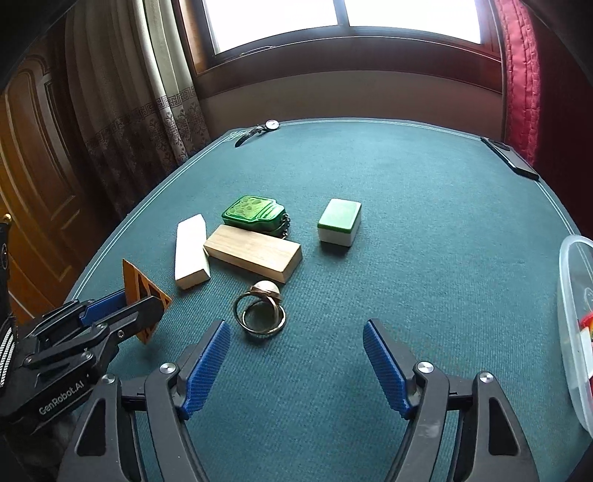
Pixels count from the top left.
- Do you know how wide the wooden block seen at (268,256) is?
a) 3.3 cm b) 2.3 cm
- a
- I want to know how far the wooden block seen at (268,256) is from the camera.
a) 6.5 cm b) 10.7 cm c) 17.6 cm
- c
